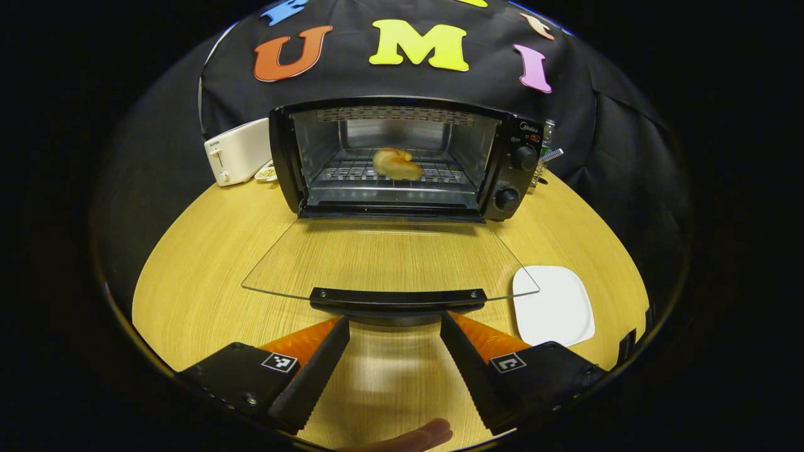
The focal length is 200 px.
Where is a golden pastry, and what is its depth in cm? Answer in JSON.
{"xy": [397, 164], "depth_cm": 25.7}
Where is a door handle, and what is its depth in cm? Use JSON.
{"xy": [397, 299], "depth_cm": 15.3}
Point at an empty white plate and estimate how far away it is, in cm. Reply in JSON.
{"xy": [552, 305], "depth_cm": 17.3}
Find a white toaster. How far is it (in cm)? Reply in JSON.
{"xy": [238, 151], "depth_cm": 30.9}
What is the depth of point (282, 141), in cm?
18.6
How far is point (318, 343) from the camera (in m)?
0.10
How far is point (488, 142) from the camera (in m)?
0.20
